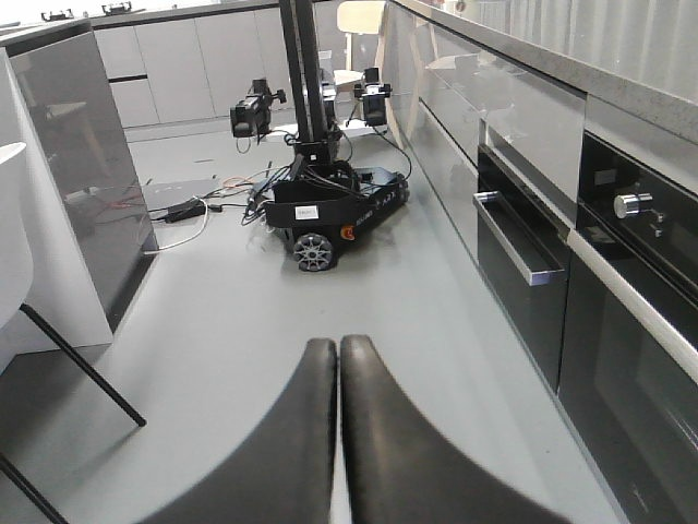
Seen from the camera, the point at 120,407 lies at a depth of 1.48 m.
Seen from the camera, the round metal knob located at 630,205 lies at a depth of 0.75 m.
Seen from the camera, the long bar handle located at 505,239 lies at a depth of 1.23 m.
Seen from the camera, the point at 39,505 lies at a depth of 1.08 m.
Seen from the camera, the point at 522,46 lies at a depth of 1.03 m.
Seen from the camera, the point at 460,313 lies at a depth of 1.67 m.
